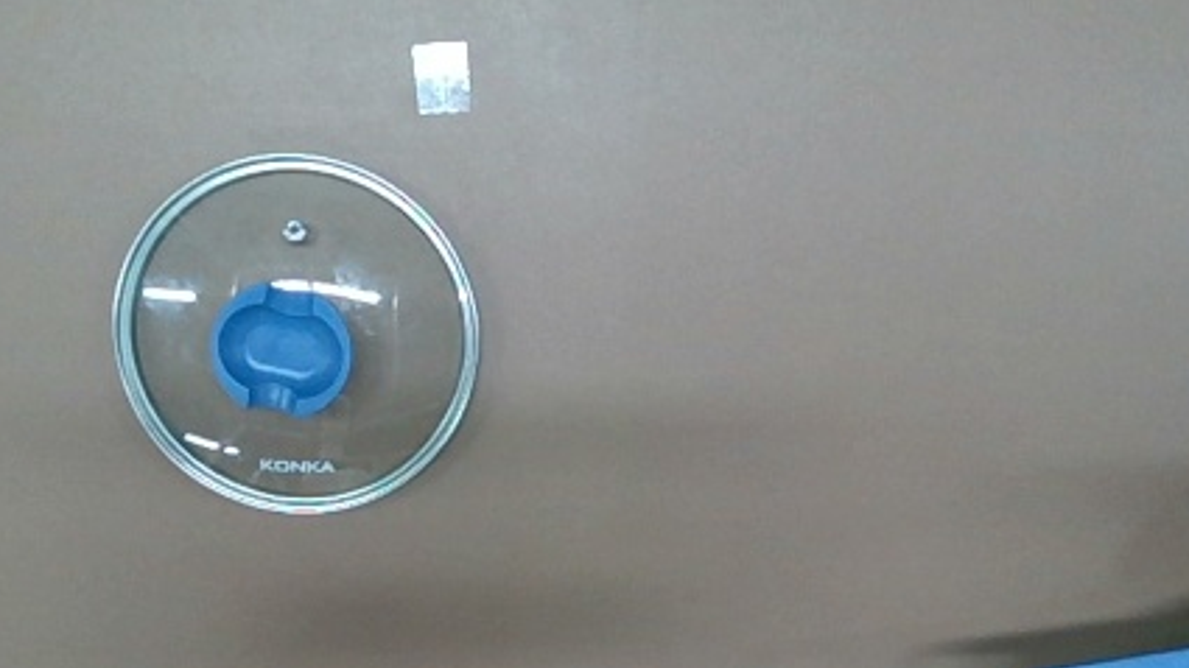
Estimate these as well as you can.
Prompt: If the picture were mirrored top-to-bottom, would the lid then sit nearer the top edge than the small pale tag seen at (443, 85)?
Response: Yes

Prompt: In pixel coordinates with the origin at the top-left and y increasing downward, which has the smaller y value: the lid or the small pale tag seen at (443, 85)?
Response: The small pale tag

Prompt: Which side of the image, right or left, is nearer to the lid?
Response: Left

